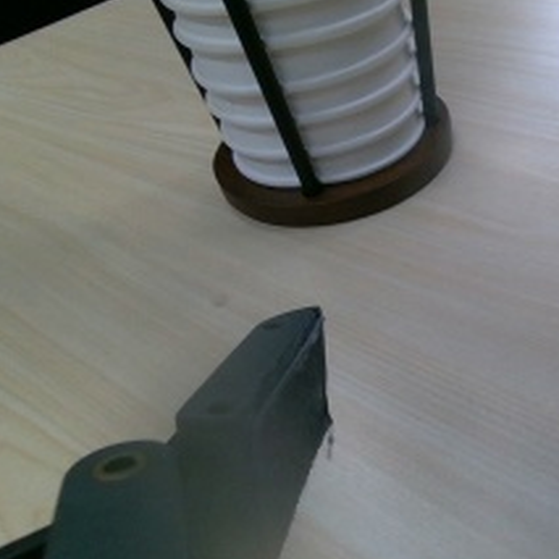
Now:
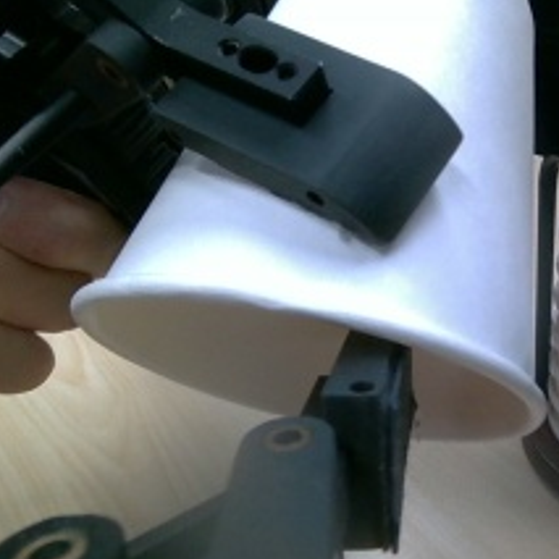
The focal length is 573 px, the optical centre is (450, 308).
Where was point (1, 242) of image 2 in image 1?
out of view
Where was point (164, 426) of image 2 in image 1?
out of view
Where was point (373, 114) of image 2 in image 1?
out of view
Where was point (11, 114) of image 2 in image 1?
out of view
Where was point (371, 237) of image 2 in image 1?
out of view
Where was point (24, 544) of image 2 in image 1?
on the gripper
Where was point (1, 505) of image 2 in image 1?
out of view
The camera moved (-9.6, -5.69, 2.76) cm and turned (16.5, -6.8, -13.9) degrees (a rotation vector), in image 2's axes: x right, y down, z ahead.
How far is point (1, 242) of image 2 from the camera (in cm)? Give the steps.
Match in image 1: out of view, so can't triangulate
Depth ≈ 12.7 cm
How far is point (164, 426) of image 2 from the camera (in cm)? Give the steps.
Match in image 1: out of view, so can't triangulate
Depth ≈ 25.9 cm
